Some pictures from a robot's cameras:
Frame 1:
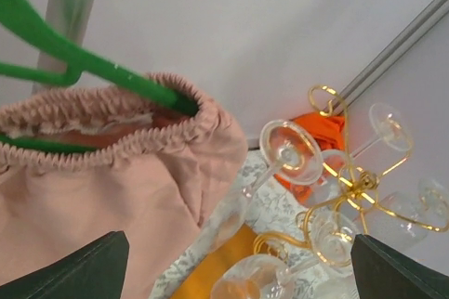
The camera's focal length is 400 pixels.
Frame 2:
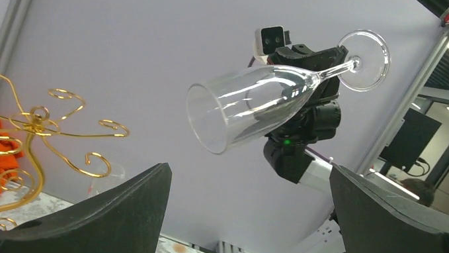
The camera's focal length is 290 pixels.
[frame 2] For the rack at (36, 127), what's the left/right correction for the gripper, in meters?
left: 0.30
